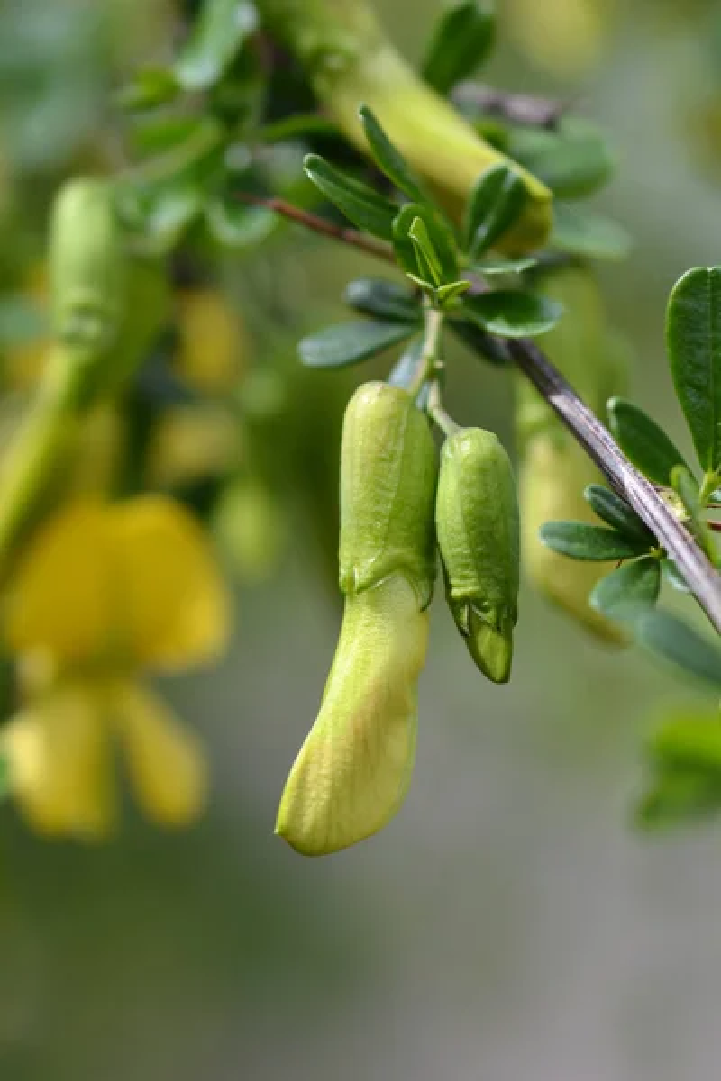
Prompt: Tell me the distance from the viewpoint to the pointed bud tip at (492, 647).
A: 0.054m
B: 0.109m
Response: B

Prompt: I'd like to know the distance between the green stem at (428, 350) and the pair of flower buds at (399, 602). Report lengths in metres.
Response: 0.017m

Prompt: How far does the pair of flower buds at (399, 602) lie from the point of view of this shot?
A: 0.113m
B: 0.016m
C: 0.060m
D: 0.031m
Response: A

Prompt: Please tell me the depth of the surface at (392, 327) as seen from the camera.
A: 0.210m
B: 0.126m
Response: B

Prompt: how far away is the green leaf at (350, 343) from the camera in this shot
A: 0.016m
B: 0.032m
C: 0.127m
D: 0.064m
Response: C

